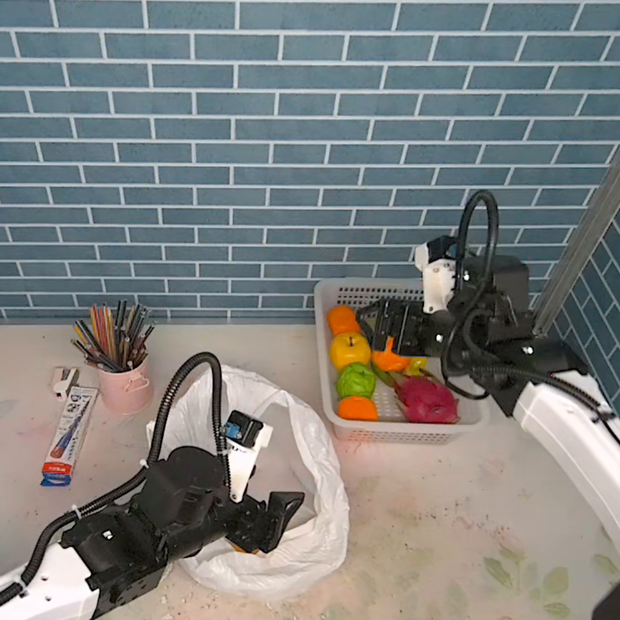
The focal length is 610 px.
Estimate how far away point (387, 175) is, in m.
1.019
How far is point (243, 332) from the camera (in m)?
1.238
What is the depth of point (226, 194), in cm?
104.1
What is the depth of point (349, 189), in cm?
104.1
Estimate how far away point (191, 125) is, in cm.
95.0
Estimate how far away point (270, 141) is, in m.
0.972
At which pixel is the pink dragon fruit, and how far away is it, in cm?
(423, 400), 102.2 cm
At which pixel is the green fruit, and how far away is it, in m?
(356, 379), 1.061 m
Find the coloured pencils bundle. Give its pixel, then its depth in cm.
(103, 335), 103.0 cm
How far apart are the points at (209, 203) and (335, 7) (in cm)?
35.4
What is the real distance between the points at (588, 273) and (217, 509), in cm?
89.9
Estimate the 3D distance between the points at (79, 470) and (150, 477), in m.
0.488
